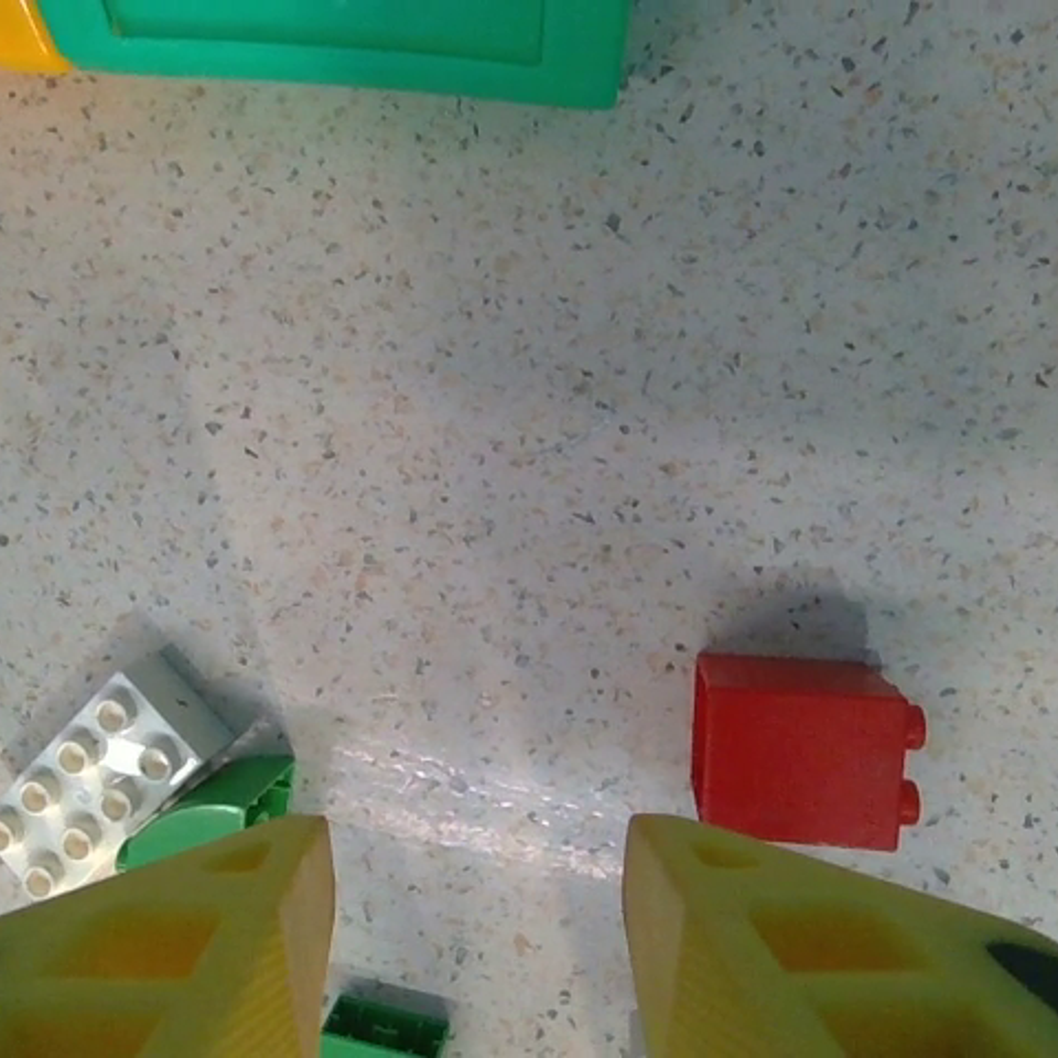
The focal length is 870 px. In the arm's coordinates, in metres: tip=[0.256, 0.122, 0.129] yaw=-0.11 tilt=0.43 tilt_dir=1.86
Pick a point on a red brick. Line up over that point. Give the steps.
Red brick: at (803, 746)
Where the gripper would land: (560, 646)
Offset right in the image ~ 0.051 m
Offset up in the image ~ -0.014 m
Image right, in the arm's axes = (cos(yaw), sin(yaw)) = (cos(-0.11), sin(-0.11)) = (0.994, -0.110)
Image up, in the arm's axes = (-sin(yaw), cos(yaw)) = (0.110, 0.994)
Move = offset right * image right + offset up * image up = 0.051 * (0.994, -0.110) + (-0.014) * (0.110, 0.994) = (0.049, -0.020) m
New position = tip + move = (0.256, 0.122) + (0.049, -0.020) = (0.305, 0.102) m
Length of the move = sqrt(0.049**2 + (-0.020)**2) = 0.053 m
Already lined up (within 0.02 m)? 0.053 >= 0.02, so no
